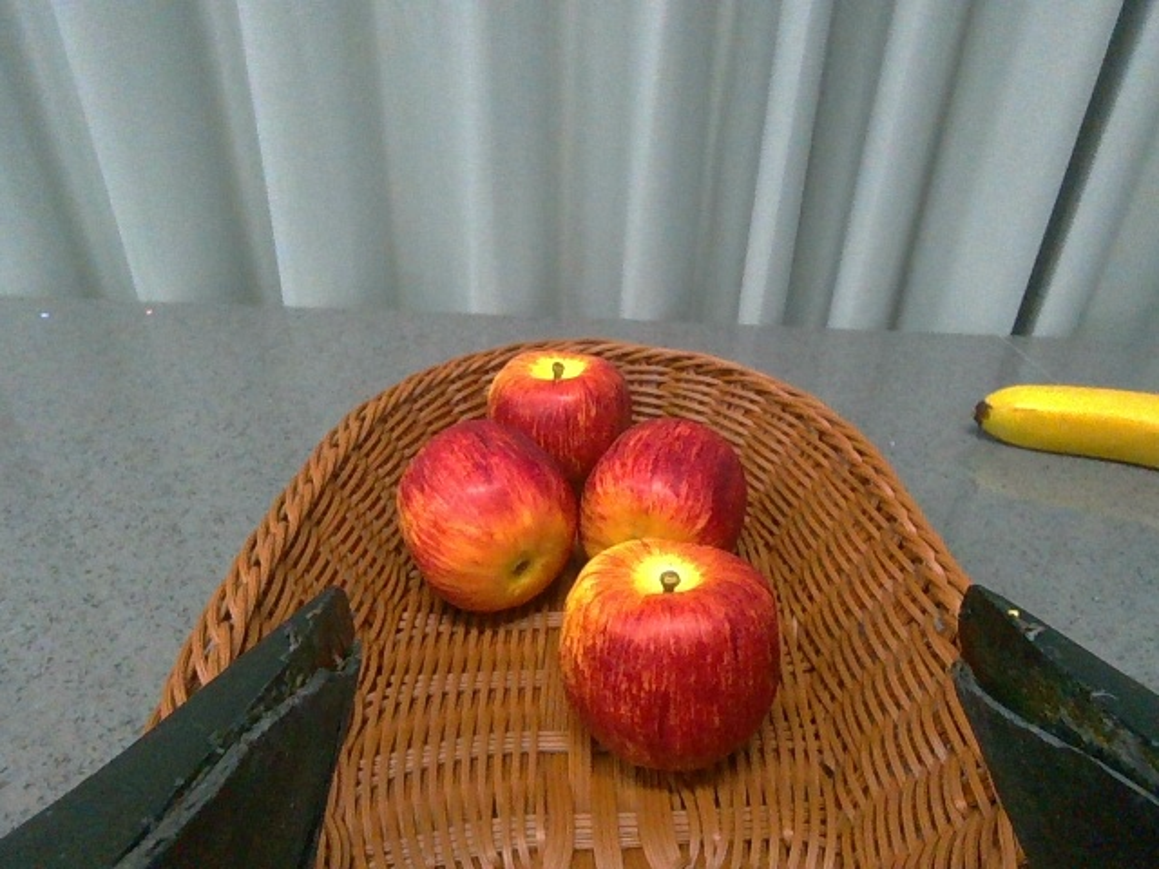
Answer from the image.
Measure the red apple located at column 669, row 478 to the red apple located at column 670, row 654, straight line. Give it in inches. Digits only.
3
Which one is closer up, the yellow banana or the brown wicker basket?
brown wicker basket
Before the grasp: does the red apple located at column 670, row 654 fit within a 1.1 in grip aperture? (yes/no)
No.
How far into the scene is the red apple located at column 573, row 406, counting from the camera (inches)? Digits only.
13
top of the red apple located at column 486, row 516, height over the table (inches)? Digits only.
3
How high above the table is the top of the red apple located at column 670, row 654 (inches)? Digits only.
3
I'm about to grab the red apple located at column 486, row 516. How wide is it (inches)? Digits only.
3
